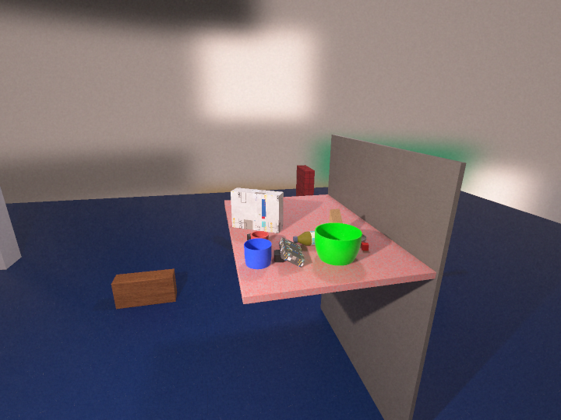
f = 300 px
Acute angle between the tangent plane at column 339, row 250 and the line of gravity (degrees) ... 5
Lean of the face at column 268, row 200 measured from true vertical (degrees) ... 0
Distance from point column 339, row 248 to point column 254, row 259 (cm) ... 31
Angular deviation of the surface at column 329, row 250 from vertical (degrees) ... 6
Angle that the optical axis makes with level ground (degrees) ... 19
